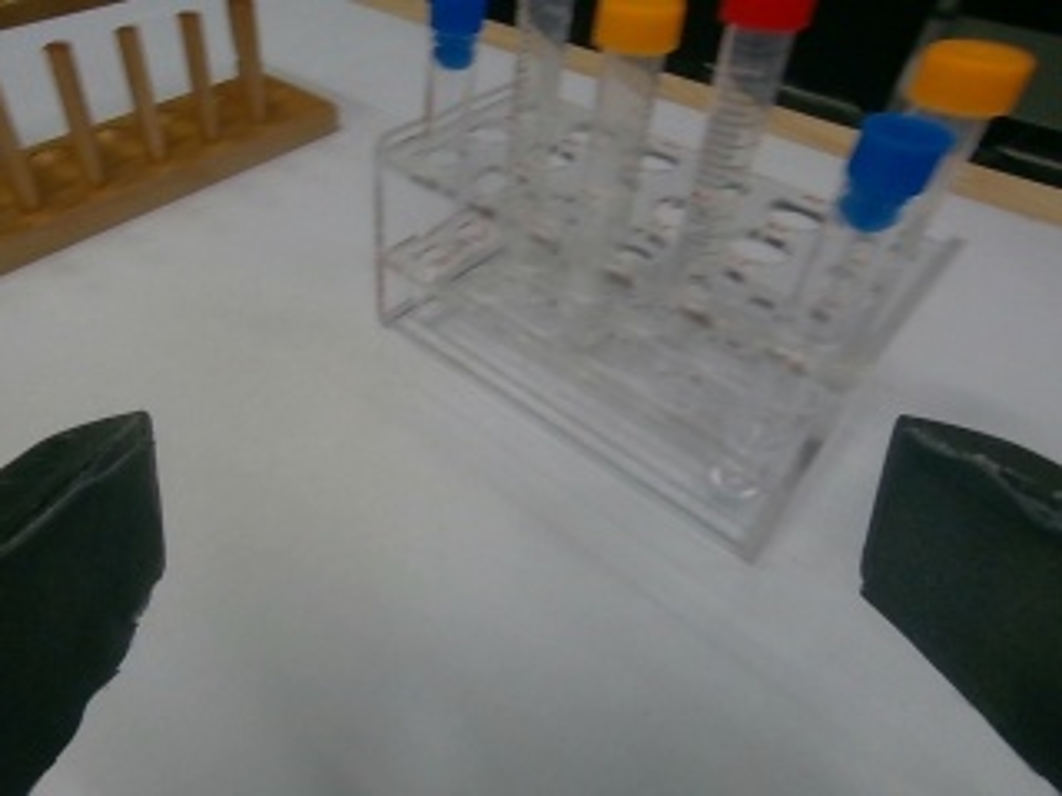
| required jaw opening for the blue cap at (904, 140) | 0.6 in |
